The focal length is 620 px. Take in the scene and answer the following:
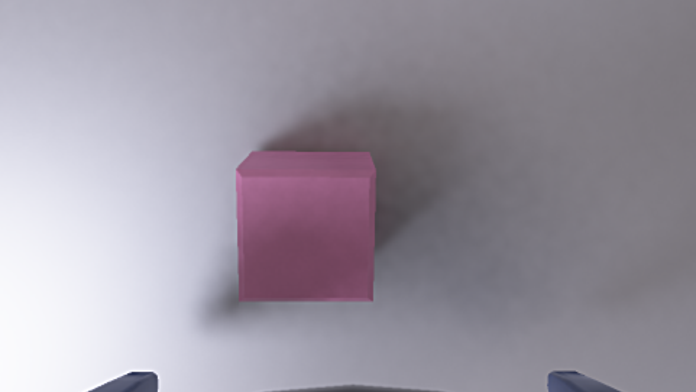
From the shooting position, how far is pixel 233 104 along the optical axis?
124mm

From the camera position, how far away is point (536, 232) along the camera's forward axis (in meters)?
0.130

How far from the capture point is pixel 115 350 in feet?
0.441

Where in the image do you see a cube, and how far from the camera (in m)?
(306, 226), 0.105 m

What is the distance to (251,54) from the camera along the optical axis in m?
0.122

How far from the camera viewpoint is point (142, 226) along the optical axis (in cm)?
12.9

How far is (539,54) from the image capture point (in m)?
0.123

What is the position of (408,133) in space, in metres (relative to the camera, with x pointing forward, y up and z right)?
(0.126, 0.013, 0.012)

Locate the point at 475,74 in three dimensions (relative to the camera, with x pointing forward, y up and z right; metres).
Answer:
(0.123, 0.024, 0.025)

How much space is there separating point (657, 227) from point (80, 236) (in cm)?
12.1

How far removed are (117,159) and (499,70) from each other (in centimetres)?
7.9

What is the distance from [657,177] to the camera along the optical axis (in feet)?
0.422

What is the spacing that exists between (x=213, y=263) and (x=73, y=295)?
0.100ft

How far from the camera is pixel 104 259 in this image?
0.130 meters

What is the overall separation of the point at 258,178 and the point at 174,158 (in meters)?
0.031
